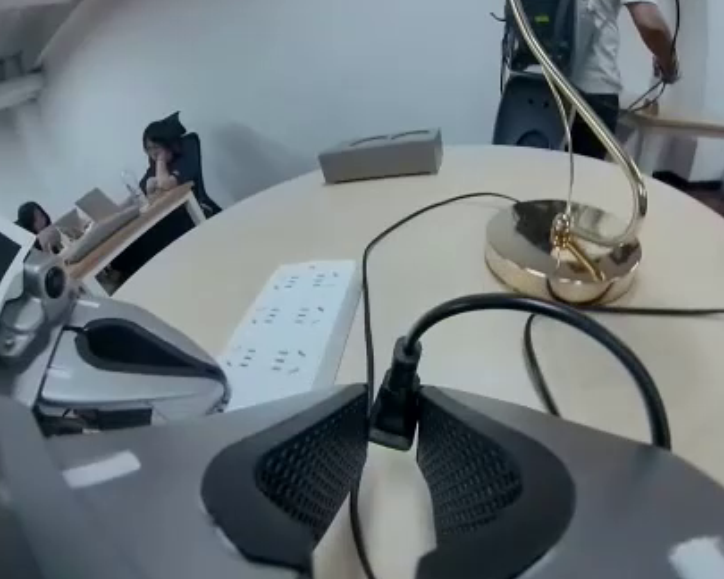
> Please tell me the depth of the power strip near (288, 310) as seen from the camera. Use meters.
0.219
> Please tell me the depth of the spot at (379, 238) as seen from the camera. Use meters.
0.318
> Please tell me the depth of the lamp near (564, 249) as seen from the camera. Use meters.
0.190
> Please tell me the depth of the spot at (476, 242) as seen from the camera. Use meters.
0.268
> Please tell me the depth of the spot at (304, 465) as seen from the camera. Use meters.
0.076
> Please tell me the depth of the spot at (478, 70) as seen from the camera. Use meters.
1.048
